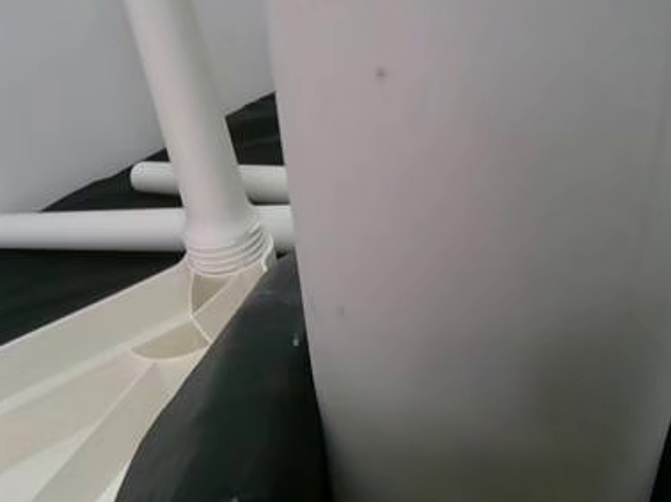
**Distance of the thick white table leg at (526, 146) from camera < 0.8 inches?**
No.

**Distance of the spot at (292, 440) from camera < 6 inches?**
Yes.

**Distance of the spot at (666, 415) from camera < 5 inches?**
Yes.

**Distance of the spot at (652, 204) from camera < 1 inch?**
No.

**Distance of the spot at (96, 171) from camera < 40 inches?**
Yes.

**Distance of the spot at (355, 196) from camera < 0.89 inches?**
No.

